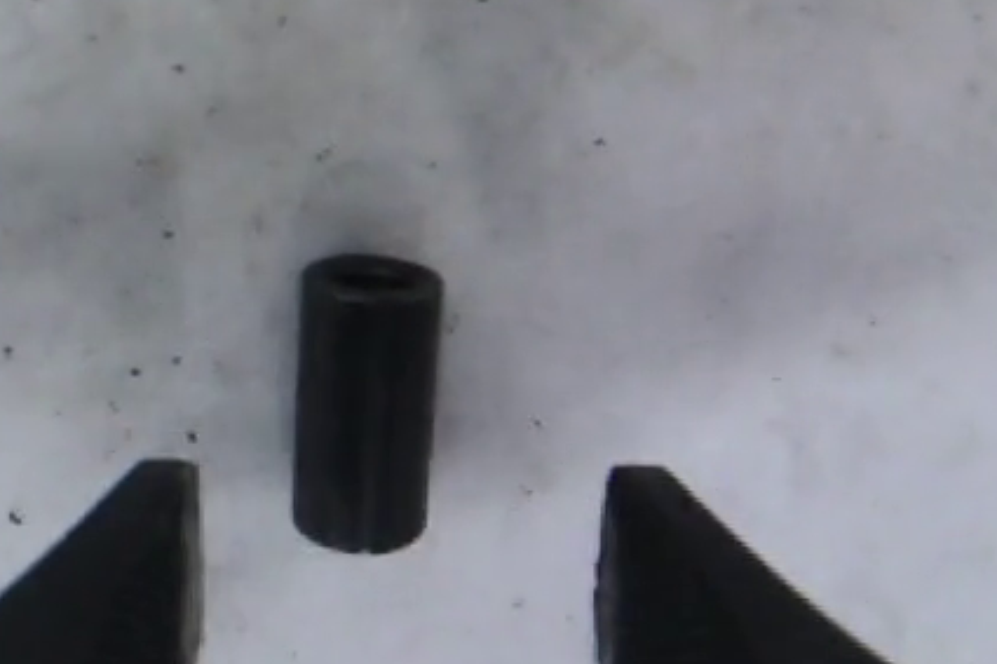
width (the sleeve at pixel 362,404) (millimeters):
18
the sleeve at pixel 362,404 long side (millimeters):
38
depth of the sleeve at pixel 362,404 (millimeters):
142
